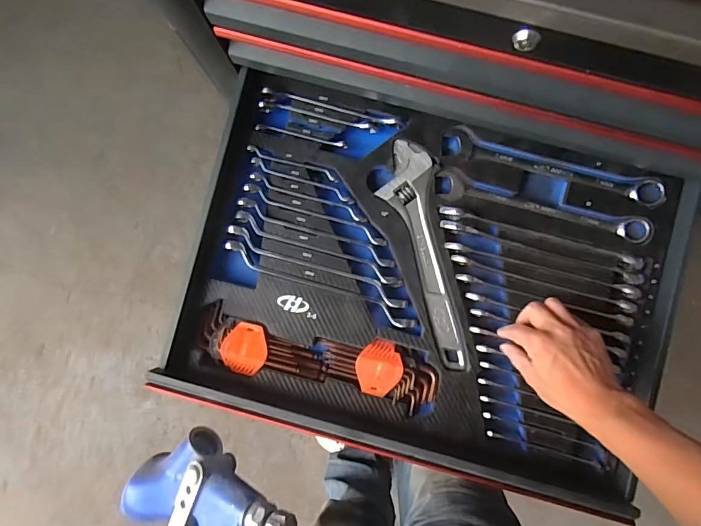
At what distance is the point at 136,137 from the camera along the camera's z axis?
1.318 meters

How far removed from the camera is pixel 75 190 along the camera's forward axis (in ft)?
4.364

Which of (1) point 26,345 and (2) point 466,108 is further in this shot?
(1) point 26,345

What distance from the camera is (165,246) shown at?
1406 millimetres

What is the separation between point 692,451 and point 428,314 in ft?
0.928

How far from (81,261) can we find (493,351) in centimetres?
125.7

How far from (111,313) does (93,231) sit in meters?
0.250

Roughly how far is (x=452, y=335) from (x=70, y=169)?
1.302 m

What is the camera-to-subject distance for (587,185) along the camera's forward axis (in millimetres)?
559

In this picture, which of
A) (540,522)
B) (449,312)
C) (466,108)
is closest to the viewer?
(466,108)

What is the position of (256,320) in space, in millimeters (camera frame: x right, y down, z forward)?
(-120, 72, 568)

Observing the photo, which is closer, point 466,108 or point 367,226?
point 466,108

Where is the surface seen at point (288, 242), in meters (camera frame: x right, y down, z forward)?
(-0.078, -0.026, 0.568)

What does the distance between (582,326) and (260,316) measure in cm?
37.0

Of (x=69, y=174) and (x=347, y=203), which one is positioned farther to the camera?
(x=69, y=174)

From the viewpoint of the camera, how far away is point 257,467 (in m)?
1.253

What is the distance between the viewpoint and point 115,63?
1.292m

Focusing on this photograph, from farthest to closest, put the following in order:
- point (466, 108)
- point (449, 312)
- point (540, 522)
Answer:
point (540, 522) > point (449, 312) > point (466, 108)

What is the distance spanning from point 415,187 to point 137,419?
3.676ft

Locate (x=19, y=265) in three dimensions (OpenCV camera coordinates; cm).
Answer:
(-96.5, 0.6, 130.9)

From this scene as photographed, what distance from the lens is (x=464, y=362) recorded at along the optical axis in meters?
0.555

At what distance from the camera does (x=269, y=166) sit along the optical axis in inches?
22.48

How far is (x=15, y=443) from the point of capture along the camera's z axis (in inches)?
50.99
